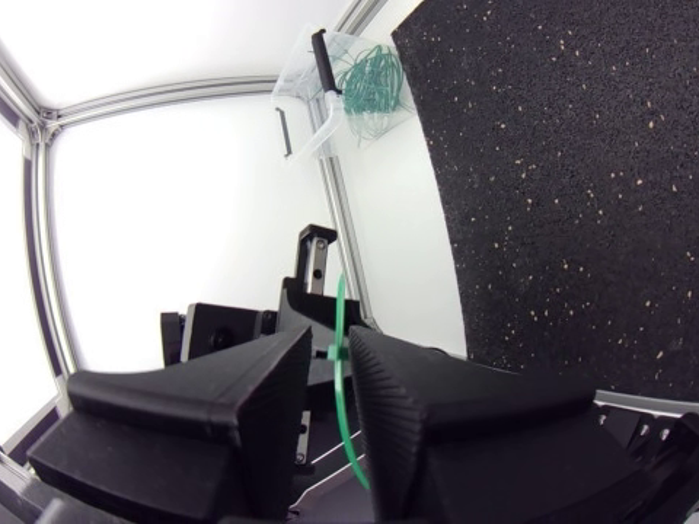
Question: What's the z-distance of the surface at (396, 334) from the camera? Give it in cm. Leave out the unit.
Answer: 75.2

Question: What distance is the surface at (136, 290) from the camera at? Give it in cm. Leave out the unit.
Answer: 64.2

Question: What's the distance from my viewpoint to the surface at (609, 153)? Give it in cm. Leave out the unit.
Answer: 24.6

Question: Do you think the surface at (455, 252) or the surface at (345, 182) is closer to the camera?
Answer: surface at (455, 252)

